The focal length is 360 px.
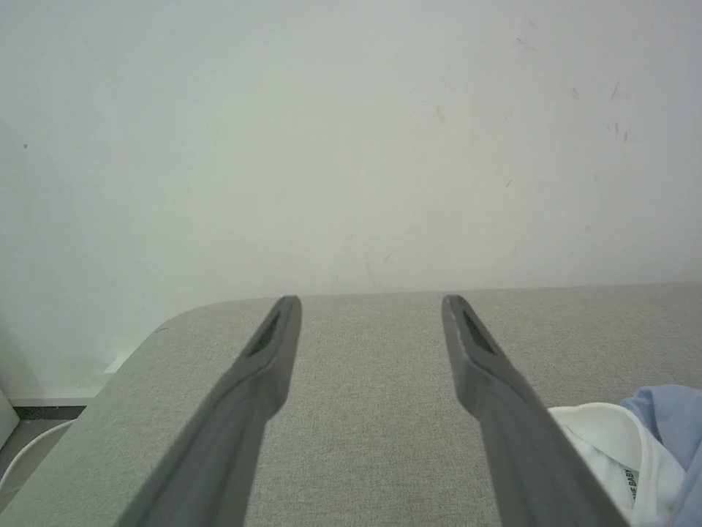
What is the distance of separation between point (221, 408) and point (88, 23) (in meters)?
0.64

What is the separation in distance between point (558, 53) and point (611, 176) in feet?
0.73

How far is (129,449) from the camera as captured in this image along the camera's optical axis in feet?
1.02

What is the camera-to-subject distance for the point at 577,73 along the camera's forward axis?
483 millimetres

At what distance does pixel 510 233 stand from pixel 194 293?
594 millimetres

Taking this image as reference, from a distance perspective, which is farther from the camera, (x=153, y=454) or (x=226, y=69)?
(x=226, y=69)

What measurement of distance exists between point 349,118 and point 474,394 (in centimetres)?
52.1

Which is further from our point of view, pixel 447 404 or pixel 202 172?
pixel 202 172

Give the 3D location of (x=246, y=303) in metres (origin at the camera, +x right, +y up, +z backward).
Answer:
(-0.148, -0.057, -0.530)

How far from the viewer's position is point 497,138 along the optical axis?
1.758 feet

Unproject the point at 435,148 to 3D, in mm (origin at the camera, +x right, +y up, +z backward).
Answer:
(130, 179, -550)

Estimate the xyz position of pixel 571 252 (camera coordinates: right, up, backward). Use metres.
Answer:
(0.402, 0.020, -0.626)

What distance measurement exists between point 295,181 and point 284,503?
1.487 ft

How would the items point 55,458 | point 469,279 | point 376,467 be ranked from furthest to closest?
point 469,279, point 55,458, point 376,467

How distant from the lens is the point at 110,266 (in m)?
0.69

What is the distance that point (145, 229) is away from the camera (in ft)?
2.12

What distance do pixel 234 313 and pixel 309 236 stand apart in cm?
19.9

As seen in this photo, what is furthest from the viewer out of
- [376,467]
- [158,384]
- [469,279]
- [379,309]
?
[469,279]

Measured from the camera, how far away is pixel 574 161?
547 mm

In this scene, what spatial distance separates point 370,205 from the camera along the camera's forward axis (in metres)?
0.60

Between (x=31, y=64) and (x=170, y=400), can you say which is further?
(x=31, y=64)

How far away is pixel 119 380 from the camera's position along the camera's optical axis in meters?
0.41

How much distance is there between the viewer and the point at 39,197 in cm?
62.1
